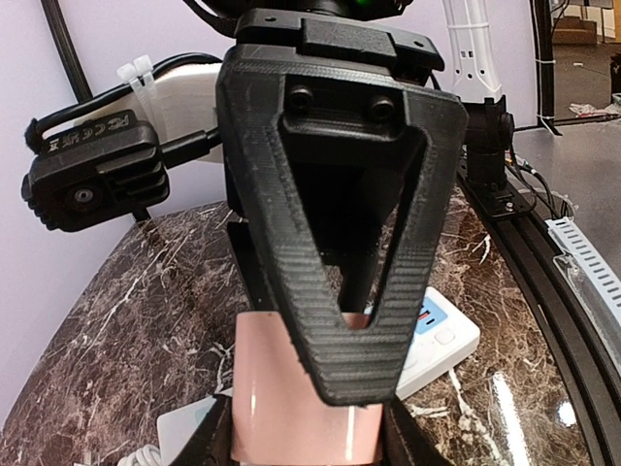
From the surface at (96,379) to the surface at (251,257) it is 15in.
The distance from the surface at (217,262) to the surface at (134,402) is 10in.
As for the surface at (251,257) and the surface at (217,262), the farther away is the surface at (217,262).
The camera is separated from the surface at (102,149) by 4in.
The estimated depth of the surface at (134,402) from the camera is 12in.
The surface at (234,440) sits 3in from the camera.
Looking through the camera, the surface at (96,379) is about 14in away.
Seen from the camera, the surface at (81,107) lies at a depth of 4in.
